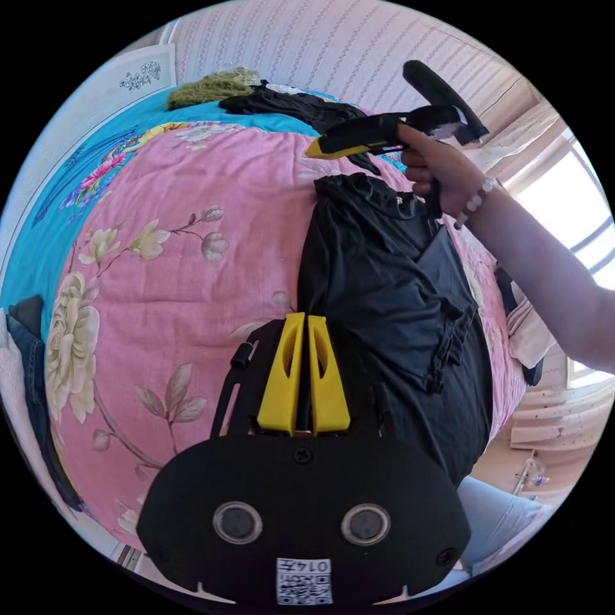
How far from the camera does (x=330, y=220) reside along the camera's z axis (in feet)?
0.837

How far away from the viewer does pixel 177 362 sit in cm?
14.9

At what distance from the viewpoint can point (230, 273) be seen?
0.192 metres

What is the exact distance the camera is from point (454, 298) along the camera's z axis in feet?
1.106

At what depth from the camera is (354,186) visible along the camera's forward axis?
0.302 m

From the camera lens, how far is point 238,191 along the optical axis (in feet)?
0.742

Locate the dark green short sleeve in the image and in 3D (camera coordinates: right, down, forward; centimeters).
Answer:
(391,301), at (12.8, -1.9, 26.0)

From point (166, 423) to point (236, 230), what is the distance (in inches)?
9.35

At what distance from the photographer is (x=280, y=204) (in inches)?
9.59

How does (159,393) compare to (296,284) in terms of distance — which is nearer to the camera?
(159,393)

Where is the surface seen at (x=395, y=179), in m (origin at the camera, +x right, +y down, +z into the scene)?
(0.250, -0.386, 0.398)

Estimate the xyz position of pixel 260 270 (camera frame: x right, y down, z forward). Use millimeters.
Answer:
(-57, -51, 204)

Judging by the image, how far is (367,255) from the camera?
269mm

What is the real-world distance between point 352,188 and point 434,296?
265 mm

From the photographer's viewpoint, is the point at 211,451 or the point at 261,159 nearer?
the point at 211,451

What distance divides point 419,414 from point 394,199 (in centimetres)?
43.2

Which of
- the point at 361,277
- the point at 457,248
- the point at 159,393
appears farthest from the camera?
the point at 457,248

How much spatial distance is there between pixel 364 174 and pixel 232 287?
34.6 centimetres
